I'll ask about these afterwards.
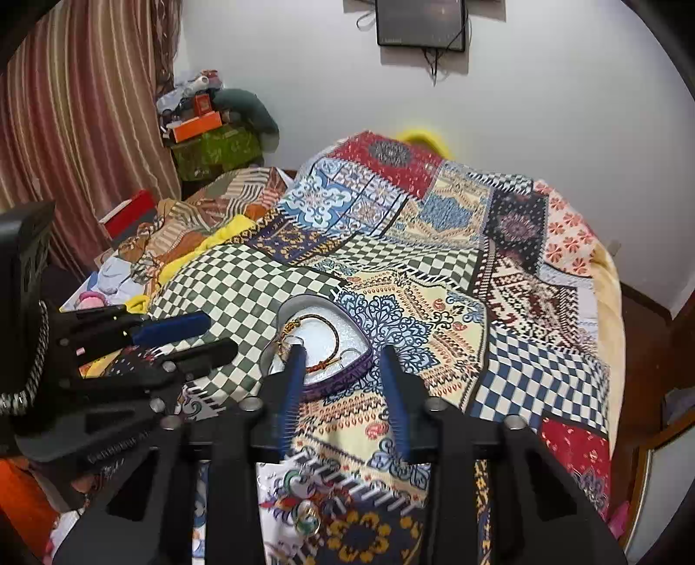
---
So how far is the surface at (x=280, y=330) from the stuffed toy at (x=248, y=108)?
1.53 m
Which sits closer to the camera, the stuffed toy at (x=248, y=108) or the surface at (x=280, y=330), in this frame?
the surface at (x=280, y=330)
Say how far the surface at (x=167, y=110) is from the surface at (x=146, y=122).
0.17 m
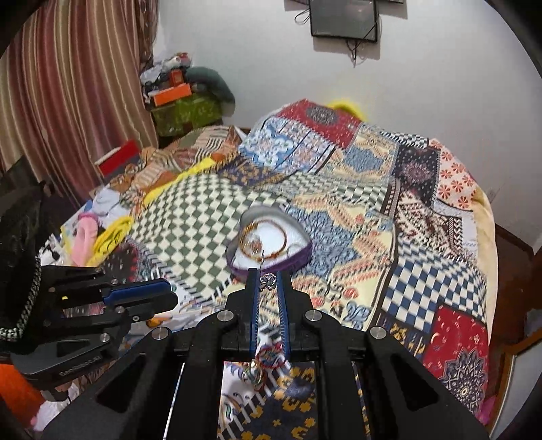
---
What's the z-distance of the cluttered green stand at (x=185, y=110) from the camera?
1.32 m
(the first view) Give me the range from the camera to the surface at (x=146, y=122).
1.15 m
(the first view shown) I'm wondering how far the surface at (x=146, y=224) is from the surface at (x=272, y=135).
1.09 m
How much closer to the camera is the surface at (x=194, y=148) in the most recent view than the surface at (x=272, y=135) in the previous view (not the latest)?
0.53 m
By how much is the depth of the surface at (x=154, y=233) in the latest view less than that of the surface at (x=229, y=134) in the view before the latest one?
1.00 m
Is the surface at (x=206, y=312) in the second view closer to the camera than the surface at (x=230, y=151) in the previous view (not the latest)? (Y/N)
Y
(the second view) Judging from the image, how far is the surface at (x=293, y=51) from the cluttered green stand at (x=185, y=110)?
0.88 m
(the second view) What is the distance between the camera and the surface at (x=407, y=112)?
0.92 m
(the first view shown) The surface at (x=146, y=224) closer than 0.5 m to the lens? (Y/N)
N
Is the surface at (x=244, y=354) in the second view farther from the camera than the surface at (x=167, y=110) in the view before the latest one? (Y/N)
N
